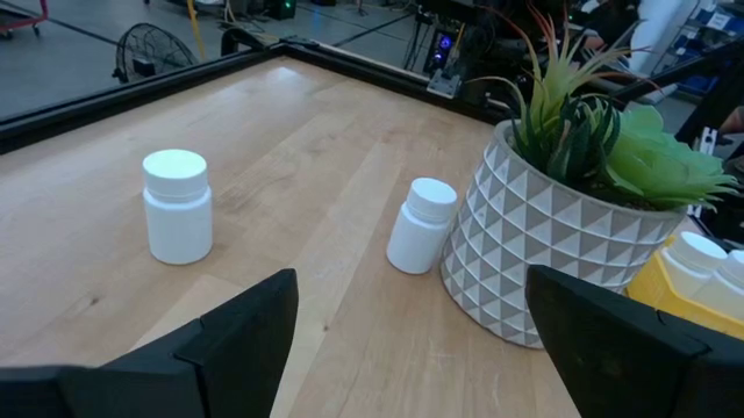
In an image editor, if I drag the gripper horizontally until it overlaps the bottle seen at <177, 193>, which direction, left or right, do I drag?
(1) left (2) right
1
If the arm jogs its gripper a bit to the right in the camera image, does that move it toward or away from the bottle seen at <177, 193>?
(1) toward (2) away from
2
